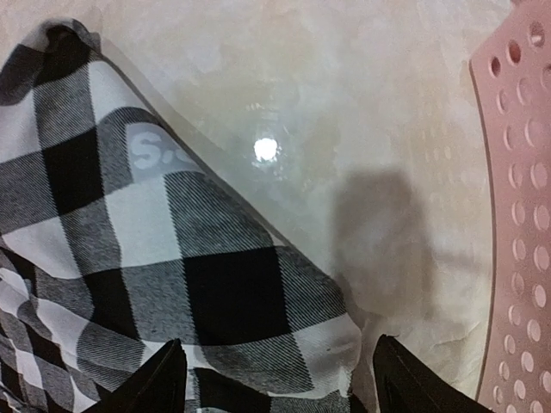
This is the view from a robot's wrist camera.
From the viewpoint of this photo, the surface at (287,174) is 4.9 in away.
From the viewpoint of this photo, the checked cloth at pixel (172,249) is 4.4 in away.
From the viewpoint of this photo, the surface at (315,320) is 4.1 in away.
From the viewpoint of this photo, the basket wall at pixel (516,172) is 3.4 in away.
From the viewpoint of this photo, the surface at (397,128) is 4.6 in away.
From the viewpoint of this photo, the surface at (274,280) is 4.2 in away.
